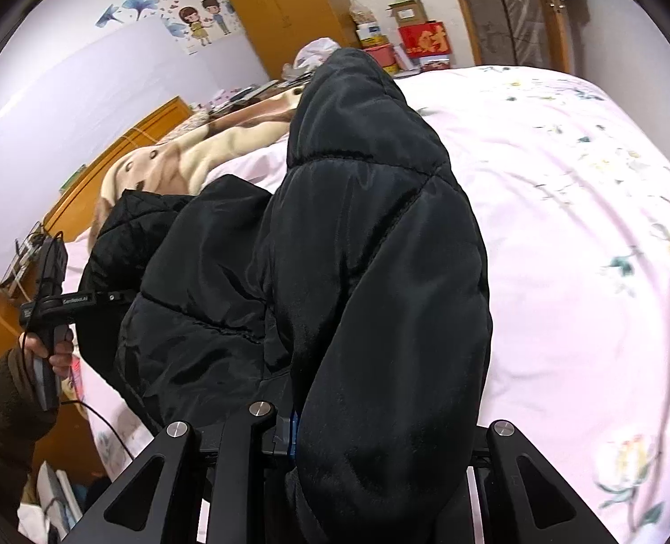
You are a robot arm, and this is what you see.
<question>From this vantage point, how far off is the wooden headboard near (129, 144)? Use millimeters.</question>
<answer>About 1075 millimeters from the camera.</answer>
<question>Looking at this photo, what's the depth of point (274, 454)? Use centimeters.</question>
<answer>Roughly 6.1 centimeters from the viewpoint.</answer>
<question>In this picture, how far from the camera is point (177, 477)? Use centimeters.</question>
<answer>Its depth is about 4.3 centimeters.</answer>
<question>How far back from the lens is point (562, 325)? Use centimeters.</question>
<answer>It's about 19.5 centimeters away.</answer>
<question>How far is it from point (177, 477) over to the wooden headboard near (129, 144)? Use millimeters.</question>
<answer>That's roughly 1680 millimeters.</answer>
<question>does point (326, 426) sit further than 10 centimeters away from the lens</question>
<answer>Nope</answer>
